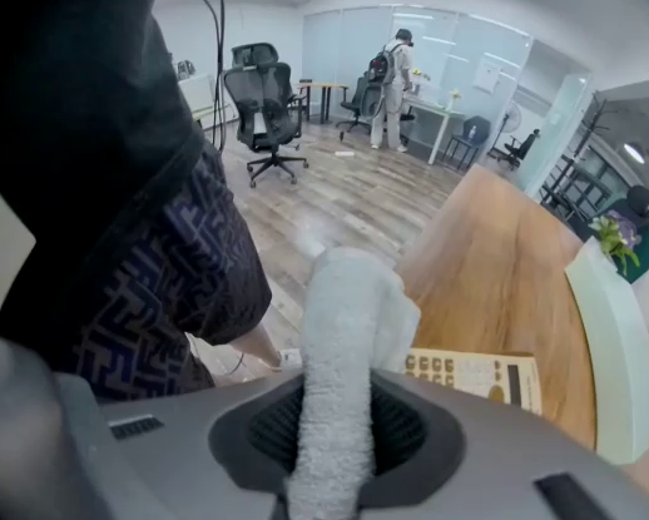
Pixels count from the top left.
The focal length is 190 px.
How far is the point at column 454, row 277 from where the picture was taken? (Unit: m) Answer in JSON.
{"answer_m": 0.173}

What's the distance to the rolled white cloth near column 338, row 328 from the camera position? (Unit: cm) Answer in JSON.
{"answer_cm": 9.7}

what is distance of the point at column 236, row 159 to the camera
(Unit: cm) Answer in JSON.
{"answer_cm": 202.8}

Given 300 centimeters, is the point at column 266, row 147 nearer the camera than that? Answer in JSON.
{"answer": true}

